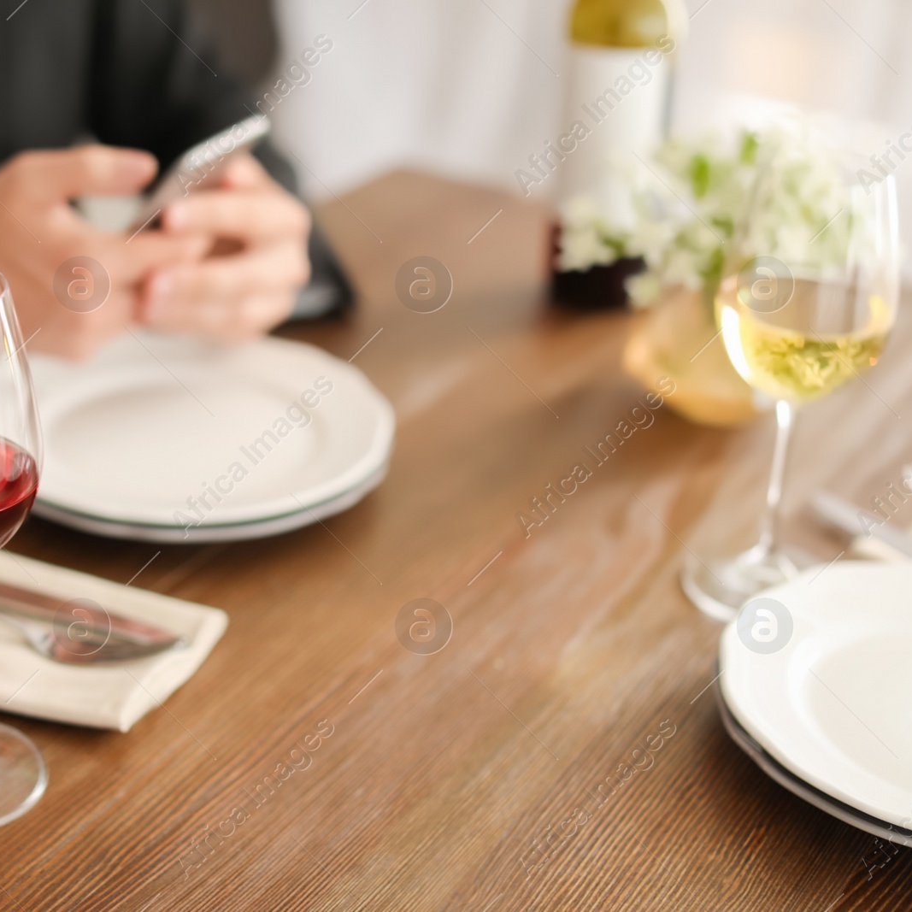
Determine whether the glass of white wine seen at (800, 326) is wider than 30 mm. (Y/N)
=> Y
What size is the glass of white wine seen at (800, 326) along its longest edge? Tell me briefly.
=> close to 205 mm
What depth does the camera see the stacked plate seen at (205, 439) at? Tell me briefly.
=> 827 mm from the camera.
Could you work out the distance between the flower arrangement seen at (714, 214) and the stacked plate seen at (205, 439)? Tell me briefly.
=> About 284 mm, straight-line.
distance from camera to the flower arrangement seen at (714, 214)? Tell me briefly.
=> About 841 mm.
